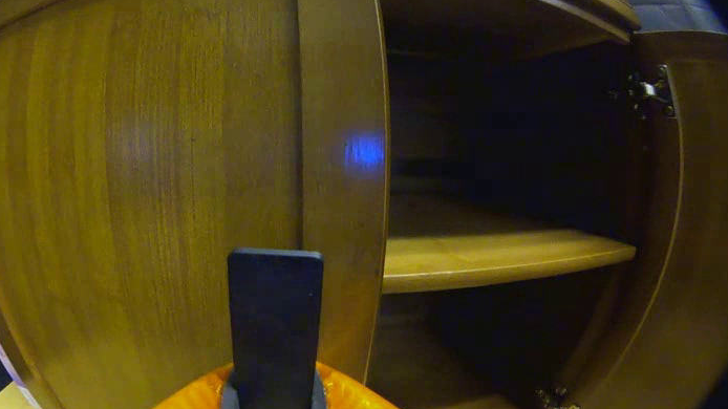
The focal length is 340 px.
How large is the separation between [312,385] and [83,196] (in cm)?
13.9

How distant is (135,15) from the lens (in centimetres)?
10.5

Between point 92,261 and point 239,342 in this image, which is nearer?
point 239,342

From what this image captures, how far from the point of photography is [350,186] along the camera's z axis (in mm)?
135

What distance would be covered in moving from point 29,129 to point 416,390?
1.690ft

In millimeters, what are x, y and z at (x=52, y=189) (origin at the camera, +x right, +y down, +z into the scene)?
(-149, -10, 111)

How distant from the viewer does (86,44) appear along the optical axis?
102mm

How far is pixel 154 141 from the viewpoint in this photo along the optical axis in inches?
4.69

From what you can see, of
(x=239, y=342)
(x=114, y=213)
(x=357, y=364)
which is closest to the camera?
(x=239, y=342)

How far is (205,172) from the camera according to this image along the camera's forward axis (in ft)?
0.42

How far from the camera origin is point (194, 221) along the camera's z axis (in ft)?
0.42

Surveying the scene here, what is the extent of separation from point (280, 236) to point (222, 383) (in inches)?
2.91

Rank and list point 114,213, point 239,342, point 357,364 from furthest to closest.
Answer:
point 357,364 → point 114,213 → point 239,342

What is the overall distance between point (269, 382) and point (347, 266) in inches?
2.42

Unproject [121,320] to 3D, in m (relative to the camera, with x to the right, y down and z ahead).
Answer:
(-0.121, 0.070, 0.130)

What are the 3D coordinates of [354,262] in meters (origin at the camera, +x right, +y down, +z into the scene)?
(-0.004, 0.027, 0.138)

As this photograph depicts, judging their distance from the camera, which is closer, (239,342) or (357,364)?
(239,342)

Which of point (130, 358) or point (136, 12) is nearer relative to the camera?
point (136, 12)

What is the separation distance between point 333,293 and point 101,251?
11.3cm

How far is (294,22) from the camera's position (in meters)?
0.12

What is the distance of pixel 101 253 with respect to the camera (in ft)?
0.40

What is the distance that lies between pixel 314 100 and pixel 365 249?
72 millimetres

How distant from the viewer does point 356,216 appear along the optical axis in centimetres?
13.7
